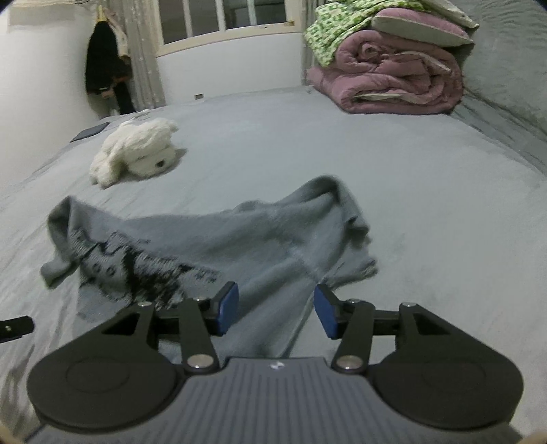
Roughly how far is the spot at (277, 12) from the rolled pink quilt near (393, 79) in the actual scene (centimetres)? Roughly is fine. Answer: Estimated: 190 centimetres.
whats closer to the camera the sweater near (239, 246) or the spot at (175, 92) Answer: The sweater near (239, 246) sits closer.
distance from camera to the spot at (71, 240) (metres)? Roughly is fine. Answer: Maybe 0.24 metres.
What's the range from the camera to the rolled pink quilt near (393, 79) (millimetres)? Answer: The rolled pink quilt near (393, 79) sits about 671 millimetres away.
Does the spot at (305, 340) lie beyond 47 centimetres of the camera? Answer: no
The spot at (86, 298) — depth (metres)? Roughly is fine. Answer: That's 0.23 metres.
